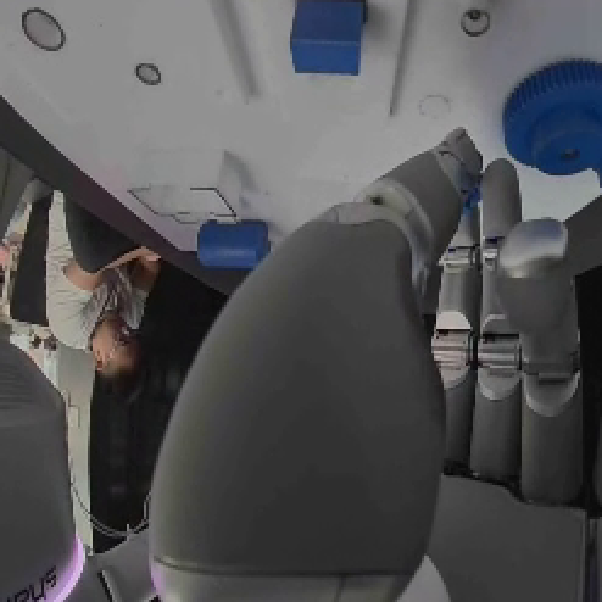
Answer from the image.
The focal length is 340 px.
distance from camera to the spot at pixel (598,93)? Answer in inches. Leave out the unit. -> 3.2
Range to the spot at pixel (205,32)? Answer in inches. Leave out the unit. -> 4.3
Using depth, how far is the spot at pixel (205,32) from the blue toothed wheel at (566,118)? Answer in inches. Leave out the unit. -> 5.6
